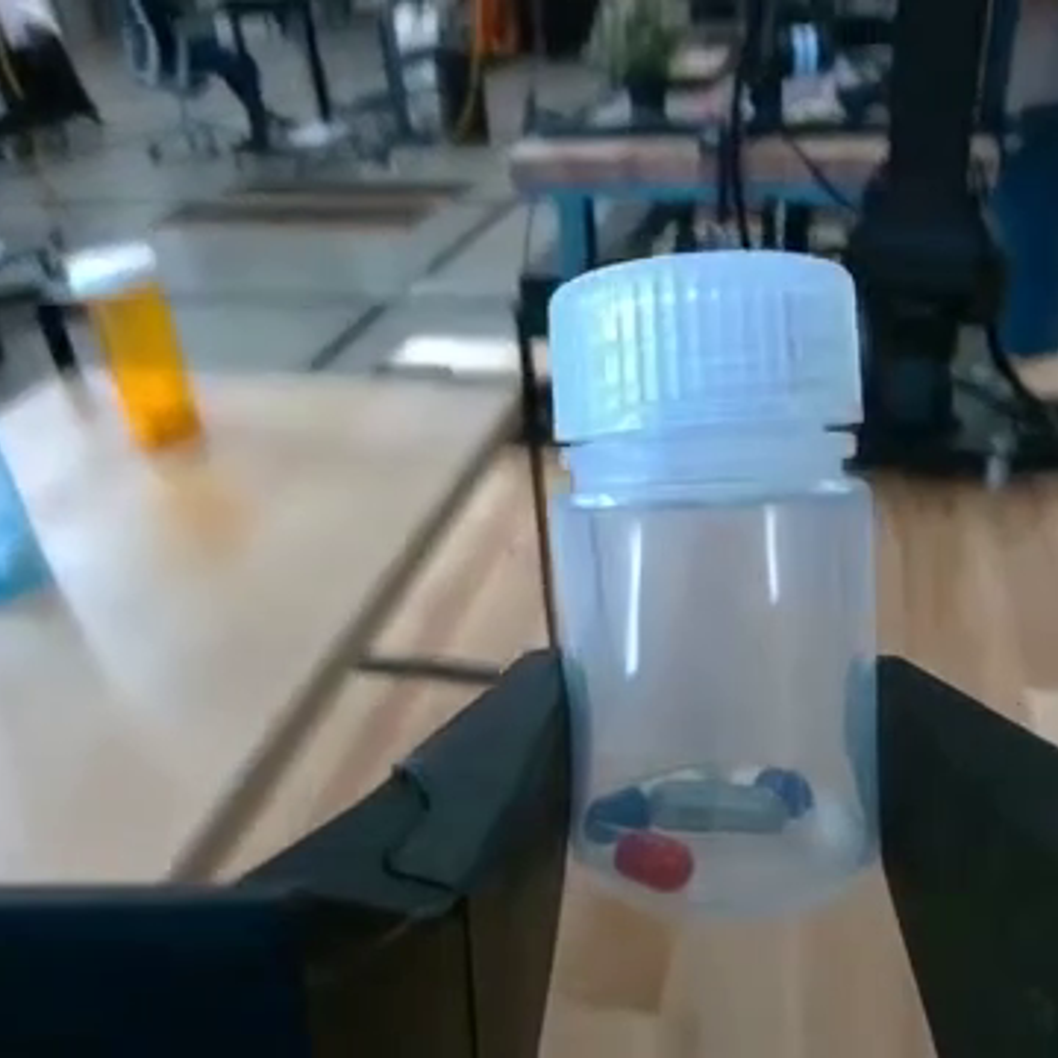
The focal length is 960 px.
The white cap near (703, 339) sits 91 mm from the camera.
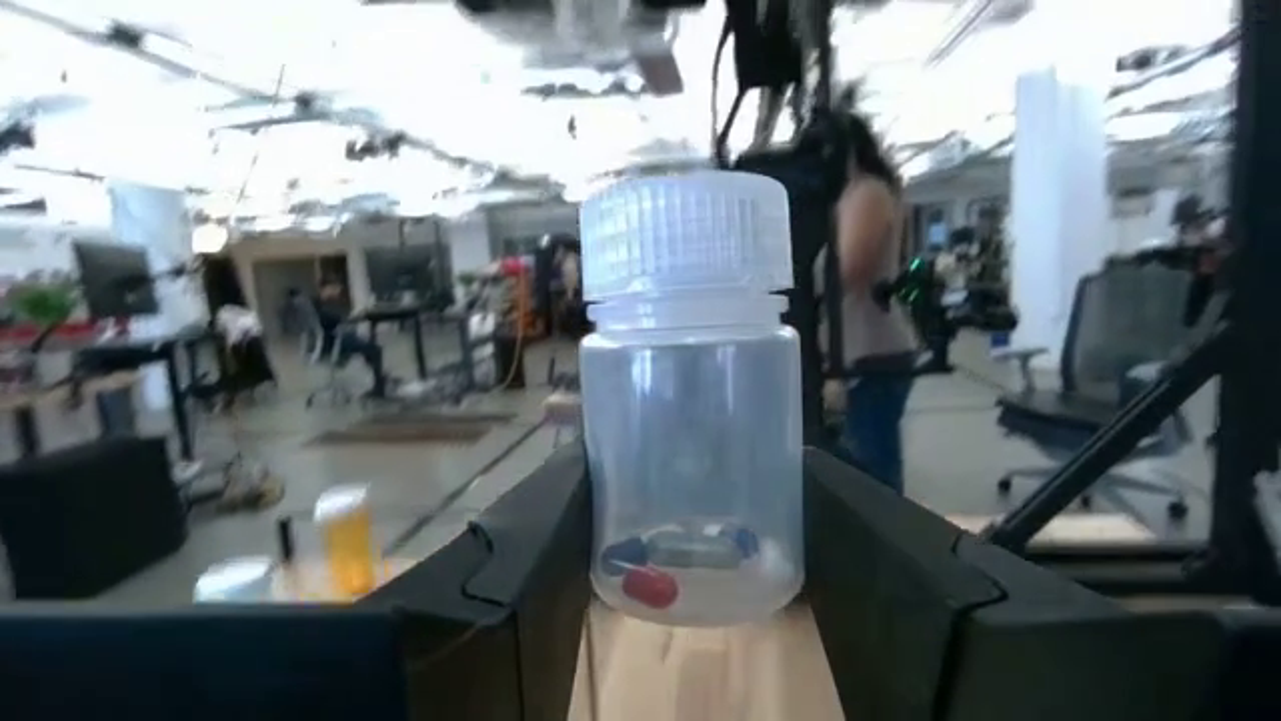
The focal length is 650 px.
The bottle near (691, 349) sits 93 mm from the camera.
